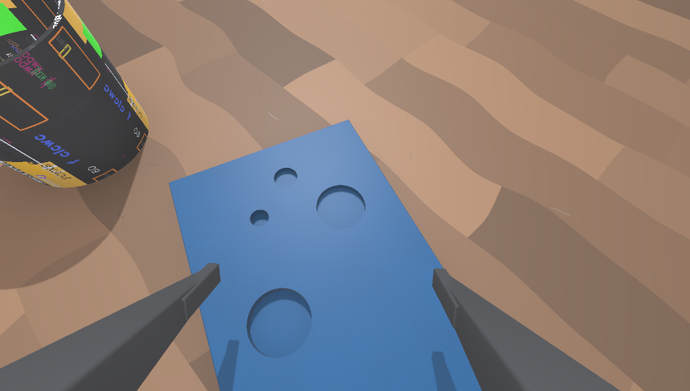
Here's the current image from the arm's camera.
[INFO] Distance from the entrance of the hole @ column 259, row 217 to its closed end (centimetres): 0.6
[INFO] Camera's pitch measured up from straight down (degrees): 28
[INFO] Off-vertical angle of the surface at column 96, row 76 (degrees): 2
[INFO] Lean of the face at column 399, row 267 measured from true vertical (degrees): 90
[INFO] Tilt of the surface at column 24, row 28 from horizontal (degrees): 88
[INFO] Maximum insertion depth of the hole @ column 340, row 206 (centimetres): 0.4
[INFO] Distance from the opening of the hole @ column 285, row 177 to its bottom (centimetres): 0.4
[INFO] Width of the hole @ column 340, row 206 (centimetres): 3.1
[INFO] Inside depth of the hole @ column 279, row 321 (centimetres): 0.7
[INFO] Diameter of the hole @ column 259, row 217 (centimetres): 1.2
